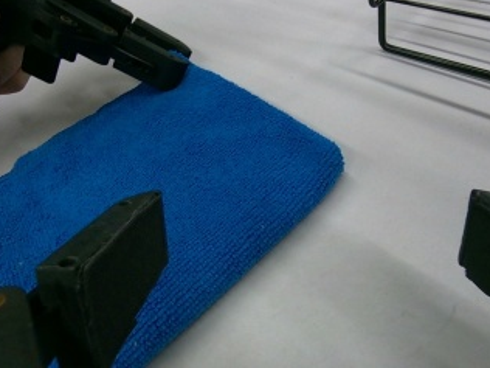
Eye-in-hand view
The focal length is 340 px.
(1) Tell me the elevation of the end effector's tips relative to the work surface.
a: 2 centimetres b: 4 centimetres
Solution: b
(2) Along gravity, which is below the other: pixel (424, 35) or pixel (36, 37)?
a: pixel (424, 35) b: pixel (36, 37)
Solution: a
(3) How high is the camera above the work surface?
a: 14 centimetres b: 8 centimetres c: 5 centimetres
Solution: a
